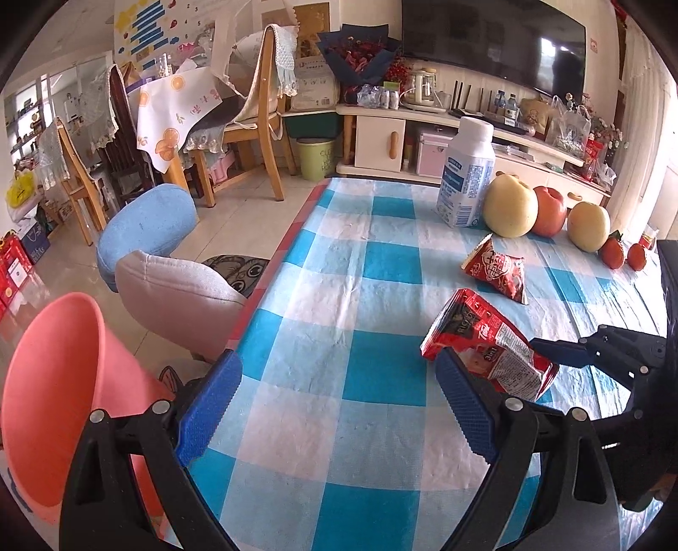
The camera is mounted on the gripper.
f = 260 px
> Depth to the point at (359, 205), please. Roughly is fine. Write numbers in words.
Three hundred thirty-four millimetres.
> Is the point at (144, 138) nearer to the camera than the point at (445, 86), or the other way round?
The point at (144, 138).
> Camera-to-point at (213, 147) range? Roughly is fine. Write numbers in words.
One thousand twenty-seven millimetres.
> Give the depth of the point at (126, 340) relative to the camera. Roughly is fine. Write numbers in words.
Six hundred ninety-six millimetres.
